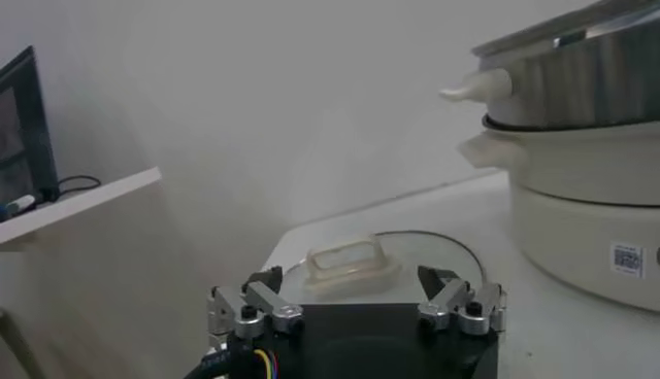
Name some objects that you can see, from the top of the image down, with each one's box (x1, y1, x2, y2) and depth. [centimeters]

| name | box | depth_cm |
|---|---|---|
| white electric cooker | [440, 0, 660, 311] | 22.6 |
| black monitor | [0, 46, 59, 205] | 61.9 |
| white shelf | [0, 168, 162, 244] | 33.7 |
| glass pot lid | [279, 231, 484, 304] | 37.8 |

